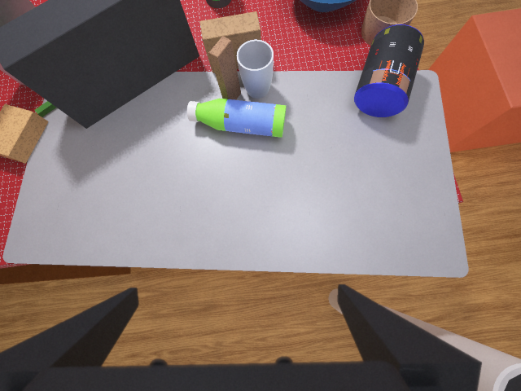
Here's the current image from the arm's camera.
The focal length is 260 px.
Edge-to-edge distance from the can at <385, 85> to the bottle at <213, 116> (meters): 0.10
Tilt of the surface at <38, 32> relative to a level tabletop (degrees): 0
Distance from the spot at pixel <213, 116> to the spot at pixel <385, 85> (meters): 0.24
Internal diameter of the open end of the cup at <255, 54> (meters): 0.05
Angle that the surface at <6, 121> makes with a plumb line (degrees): 90
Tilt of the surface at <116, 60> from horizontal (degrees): 90
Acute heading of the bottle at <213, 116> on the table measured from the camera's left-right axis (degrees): 9
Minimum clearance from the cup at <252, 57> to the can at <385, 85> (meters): 0.13
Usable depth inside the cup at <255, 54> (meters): 0.07
